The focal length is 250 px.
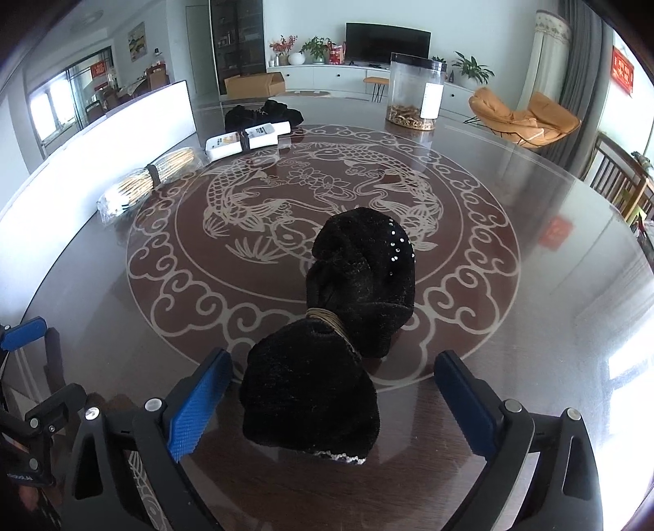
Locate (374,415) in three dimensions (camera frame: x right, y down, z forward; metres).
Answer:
(0.014, 0.045, 0.075)

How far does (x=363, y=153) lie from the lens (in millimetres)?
243

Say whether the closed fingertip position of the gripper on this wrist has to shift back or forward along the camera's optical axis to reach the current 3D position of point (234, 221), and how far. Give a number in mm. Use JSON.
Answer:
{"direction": "forward", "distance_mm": 45}

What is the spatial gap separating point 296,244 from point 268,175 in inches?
3.94

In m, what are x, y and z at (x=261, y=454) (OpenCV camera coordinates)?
(-0.030, 0.074, 0.086)

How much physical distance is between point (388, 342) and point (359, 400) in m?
0.036

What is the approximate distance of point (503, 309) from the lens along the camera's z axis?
12.9cm

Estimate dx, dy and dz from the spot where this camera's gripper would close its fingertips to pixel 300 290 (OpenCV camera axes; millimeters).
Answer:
(-18, -31, 8)

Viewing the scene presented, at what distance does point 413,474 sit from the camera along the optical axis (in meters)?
0.080

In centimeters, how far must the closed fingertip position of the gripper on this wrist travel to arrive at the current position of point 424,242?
9.4

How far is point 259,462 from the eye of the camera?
8.4cm

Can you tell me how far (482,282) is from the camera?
14.1 cm

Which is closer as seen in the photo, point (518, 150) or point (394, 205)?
point (394, 205)

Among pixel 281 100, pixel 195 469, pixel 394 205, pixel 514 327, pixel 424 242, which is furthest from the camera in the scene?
pixel 281 100

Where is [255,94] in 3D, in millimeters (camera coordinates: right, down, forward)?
(-829, -2044, 2119)

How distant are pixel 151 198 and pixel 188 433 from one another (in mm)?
249

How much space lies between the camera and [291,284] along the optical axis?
139 millimetres

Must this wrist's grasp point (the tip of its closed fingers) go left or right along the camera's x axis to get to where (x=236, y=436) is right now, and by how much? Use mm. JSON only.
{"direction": "left", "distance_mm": 43}

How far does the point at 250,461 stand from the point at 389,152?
0.954ft

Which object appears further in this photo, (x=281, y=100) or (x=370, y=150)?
(x=281, y=100)

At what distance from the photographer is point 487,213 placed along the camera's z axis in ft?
0.614

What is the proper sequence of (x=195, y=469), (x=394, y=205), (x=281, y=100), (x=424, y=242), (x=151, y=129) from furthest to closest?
(x=281, y=100), (x=151, y=129), (x=394, y=205), (x=424, y=242), (x=195, y=469)

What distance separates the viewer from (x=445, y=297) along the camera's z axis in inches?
5.29

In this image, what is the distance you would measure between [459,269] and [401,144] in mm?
197

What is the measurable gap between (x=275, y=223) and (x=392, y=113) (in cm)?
28.6

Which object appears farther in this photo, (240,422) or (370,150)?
(370,150)

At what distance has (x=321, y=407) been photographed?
0.233 ft
